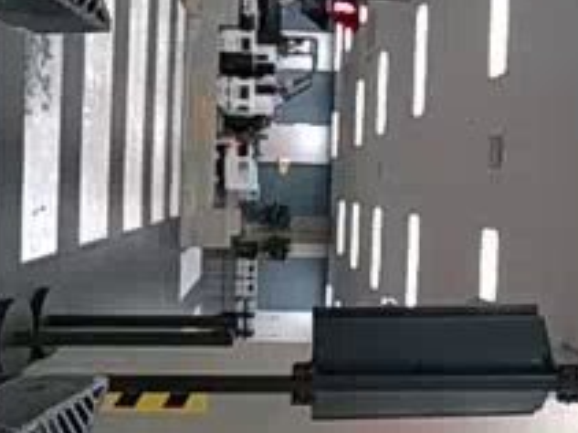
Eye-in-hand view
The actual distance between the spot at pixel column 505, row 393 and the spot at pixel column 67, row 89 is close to two hundred thirty-seven centimetres.
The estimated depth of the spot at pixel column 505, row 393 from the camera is one hundred sixty-four centimetres.
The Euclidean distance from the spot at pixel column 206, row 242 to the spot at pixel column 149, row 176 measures two hundred eighteen centimetres.
